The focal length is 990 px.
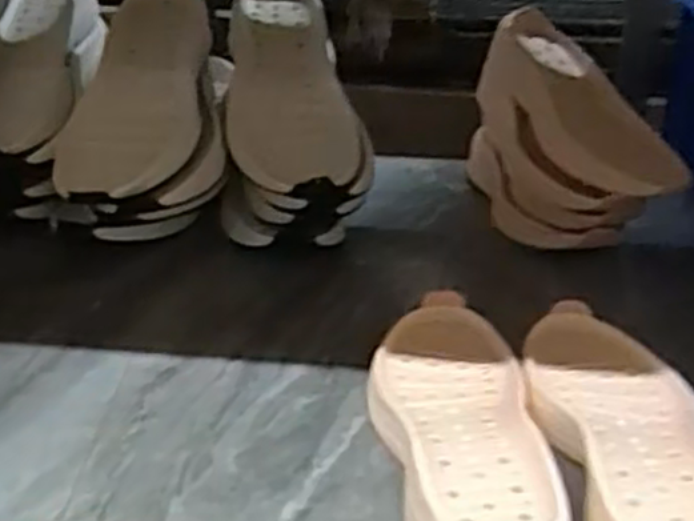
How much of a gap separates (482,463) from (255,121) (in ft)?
1.353

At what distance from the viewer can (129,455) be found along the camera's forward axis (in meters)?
0.603

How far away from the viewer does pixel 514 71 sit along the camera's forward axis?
3.170ft

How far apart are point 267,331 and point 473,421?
0.717 feet

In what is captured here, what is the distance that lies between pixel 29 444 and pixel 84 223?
26.2 centimetres

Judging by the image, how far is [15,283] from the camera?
84.9 cm

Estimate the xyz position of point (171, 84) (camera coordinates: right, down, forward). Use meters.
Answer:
(-0.160, -0.160, 0.877)

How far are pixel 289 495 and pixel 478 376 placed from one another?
16.2cm

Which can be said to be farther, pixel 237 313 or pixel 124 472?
pixel 237 313

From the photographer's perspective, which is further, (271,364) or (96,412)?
(271,364)

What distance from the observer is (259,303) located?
818 mm

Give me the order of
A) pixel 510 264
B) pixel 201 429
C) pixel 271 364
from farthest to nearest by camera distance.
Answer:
1. pixel 510 264
2. pixel 271 364
3. pixel 201 429

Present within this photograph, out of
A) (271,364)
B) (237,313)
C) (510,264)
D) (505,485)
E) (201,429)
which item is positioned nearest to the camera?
(505,485)

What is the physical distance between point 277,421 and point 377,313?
165mm

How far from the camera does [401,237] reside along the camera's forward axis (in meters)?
0.905

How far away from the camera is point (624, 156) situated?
857 mm

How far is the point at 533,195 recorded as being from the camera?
887 mm

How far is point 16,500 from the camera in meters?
0.553

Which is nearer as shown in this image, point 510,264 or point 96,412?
point 96,412

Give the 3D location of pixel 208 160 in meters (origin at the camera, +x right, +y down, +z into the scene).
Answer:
(-0.119, -0.086, 0.832)

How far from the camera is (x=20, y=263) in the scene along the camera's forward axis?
85.0 centimetres

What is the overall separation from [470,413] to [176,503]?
19.0 centimetres

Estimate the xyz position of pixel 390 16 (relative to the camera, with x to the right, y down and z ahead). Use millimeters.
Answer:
(74, -421, 1694)
